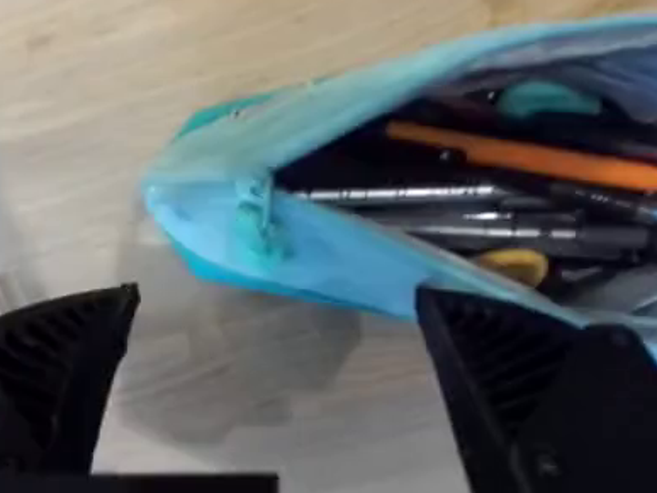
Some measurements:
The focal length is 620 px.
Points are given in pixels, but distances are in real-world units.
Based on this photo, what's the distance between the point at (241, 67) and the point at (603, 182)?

15.9 centimetres.

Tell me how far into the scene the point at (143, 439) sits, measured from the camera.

29.1 centimetres.

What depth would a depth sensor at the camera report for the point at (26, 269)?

28.6 centimetres.

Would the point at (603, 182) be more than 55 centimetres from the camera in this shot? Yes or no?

No.

